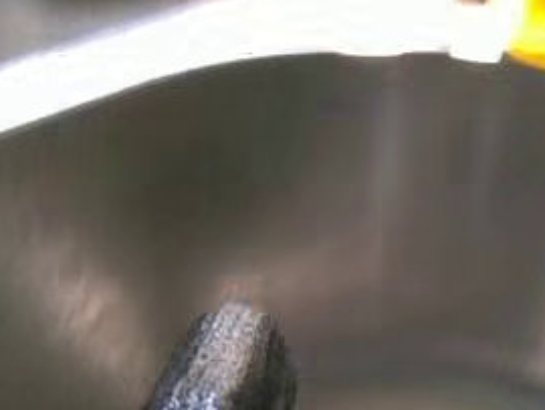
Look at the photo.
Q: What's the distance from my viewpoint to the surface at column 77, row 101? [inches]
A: about 11.7 inches
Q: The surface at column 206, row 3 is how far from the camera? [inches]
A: about 15.2 inches
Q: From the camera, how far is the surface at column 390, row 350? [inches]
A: about 15.9 inches
